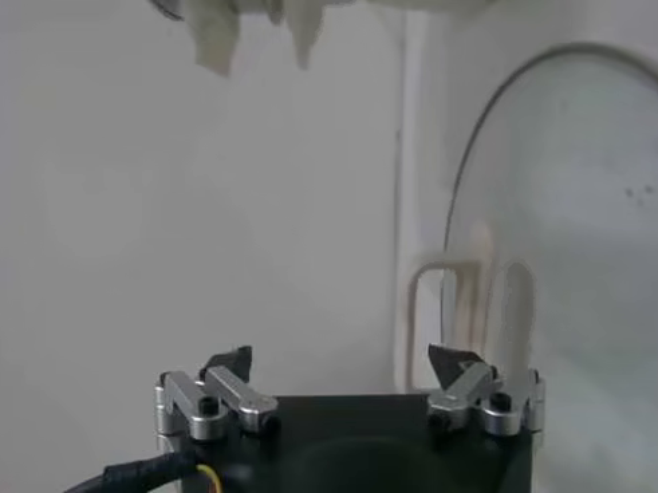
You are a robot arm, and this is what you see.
Can you tell how far the surface at [516, 348] is from the camera? I need it in inches. Answer: 11.3 inches
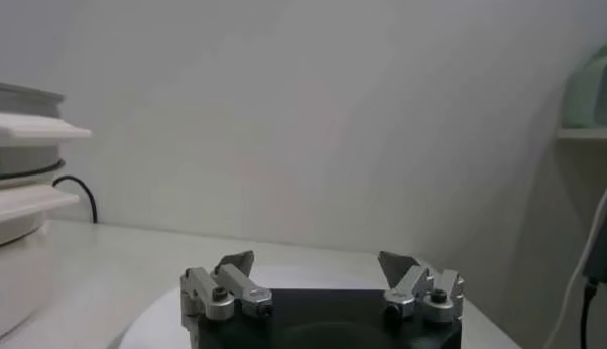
Can you tell how far the surface at [165, 265] is from the camera? I need it in inches. Answer: 18.6 inches
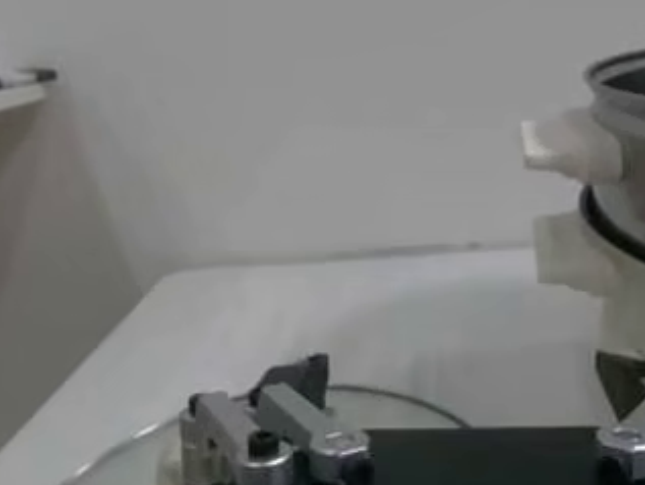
Can you tell how far the surface at [328, 115] is from the camera? I need it in inches. Answer: 27.5 inches
